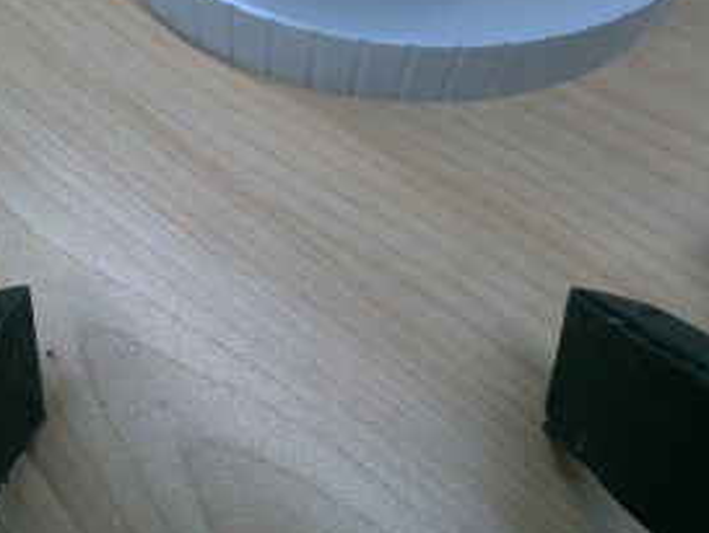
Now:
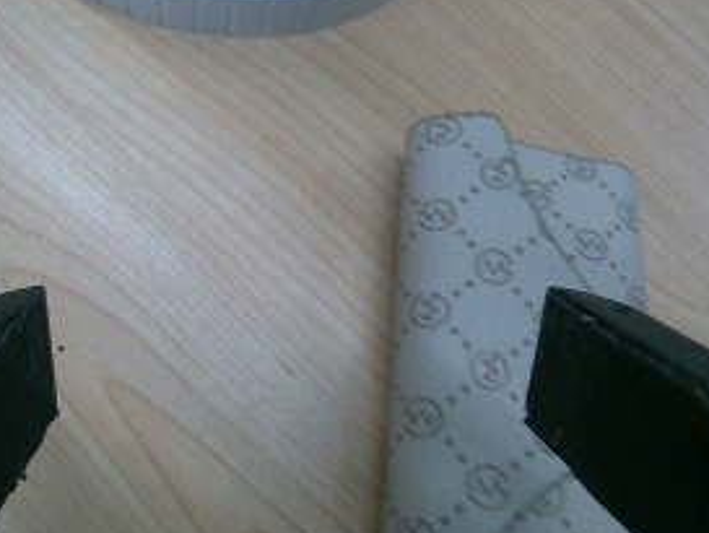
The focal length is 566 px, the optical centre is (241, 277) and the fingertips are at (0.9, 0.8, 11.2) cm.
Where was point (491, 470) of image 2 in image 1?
out of view
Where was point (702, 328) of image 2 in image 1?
out of view
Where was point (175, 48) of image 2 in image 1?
[374, 120]
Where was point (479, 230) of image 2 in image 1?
out of view
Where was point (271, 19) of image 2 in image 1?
[501, 74]
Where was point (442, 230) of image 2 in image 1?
out of view
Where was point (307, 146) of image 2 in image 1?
[586, 235]
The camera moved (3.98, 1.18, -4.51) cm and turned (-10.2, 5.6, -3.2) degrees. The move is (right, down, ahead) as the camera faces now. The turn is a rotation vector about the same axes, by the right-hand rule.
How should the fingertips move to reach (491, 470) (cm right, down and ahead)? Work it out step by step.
Match in image 1: out of view, so can't triangulate
Estimated depth ≈ 11.3 cm
Right of the camera = (x − centre x) × depth / focal length = (491 − 241) × 11.3 / 566 = 5.0 cm
Down from the camera = (y − centre y) × depth / focal length = (470 − 277) × 11.3 / 566 = 3.9 cm
Offset = (right, down, depth) − fingertips = (5.0, 3.9, 11.3) − (0.9, 0.8, 11.2) = (4.1, 3.1, 0.1) cm
If I closed now, would that point be between the fingertips? no
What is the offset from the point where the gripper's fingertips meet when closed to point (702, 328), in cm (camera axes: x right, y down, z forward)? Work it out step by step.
Match in image 1: out of view, so can't triangulate
Estimated depth ≈ 15.6 cm
Right of the camera ≈ 12.9 cm
Down from the camera ≈ 1.4 cm
Offset = (right, down, depth) − fingertips = (12.9, 1.4, 15.6) − (0.9, 0.8, 11.2) = (12.0, 0.6, 4.4) cm
If I closed now, would that point be between the fingertips? no
